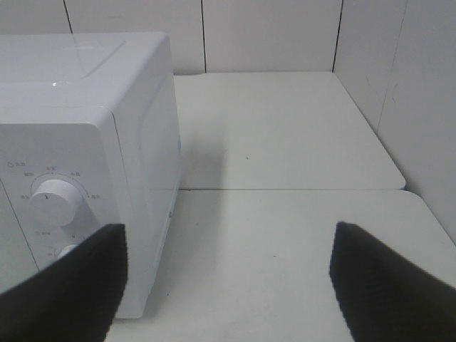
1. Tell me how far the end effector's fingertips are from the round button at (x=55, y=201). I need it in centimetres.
It's 21.7 centimetres.
